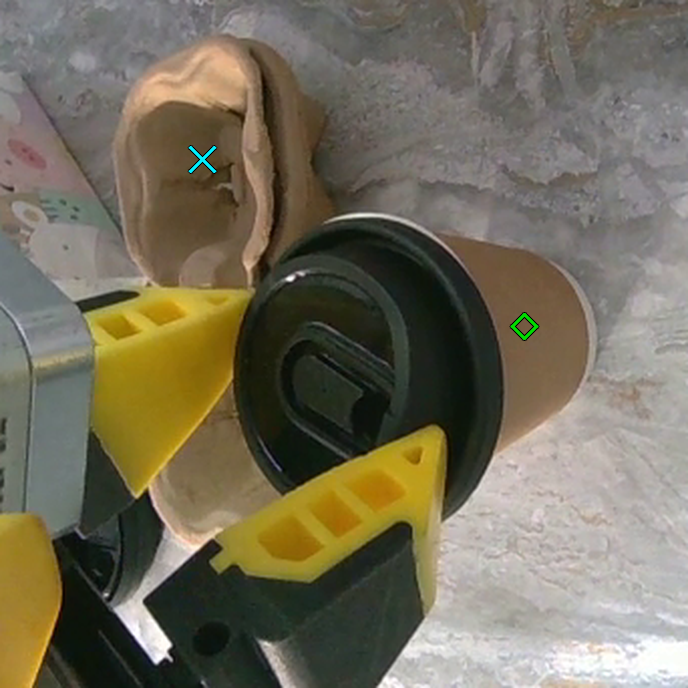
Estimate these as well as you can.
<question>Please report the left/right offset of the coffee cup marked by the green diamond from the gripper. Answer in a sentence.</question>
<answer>The left/right displacement of the coffee cup marked by the green diamond relative to the tool tip is 1.0 in right.</answer>
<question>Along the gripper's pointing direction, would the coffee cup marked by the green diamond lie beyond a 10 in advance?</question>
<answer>No</answer>
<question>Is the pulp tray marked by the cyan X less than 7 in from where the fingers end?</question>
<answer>No</answer>
